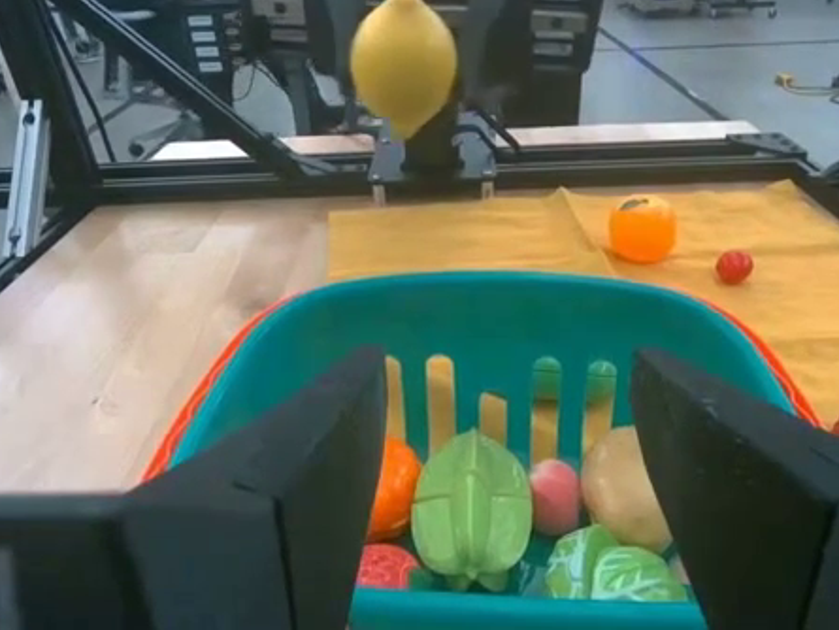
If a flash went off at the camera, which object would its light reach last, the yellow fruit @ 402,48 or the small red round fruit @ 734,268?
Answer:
The small red round fruit.
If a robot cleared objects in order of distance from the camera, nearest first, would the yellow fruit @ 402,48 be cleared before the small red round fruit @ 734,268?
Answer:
Yes.
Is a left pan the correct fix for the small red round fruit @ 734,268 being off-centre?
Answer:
No.
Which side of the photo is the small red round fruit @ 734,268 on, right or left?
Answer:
Right.
